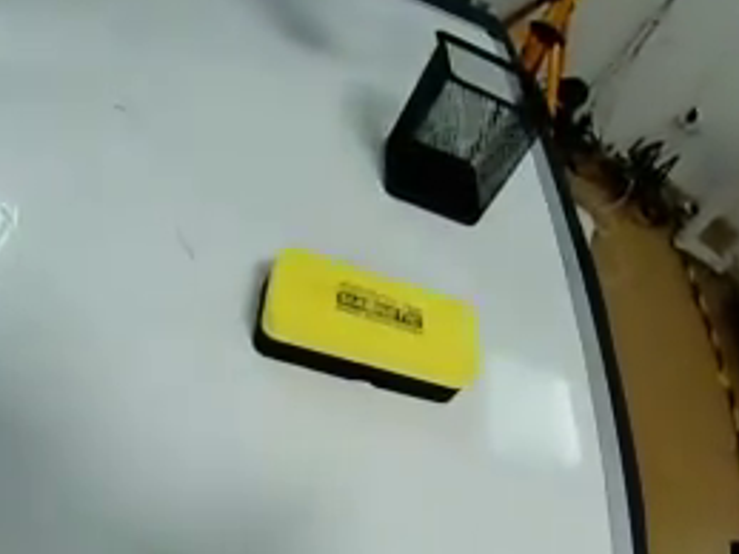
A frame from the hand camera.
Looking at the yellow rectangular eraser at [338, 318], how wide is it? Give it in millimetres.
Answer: Roughly 54 millimetres.
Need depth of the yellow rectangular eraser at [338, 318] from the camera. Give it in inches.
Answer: Depth: 11.1 inches.
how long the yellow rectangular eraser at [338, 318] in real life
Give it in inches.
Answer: Roughly 4.4 inches at its longest.
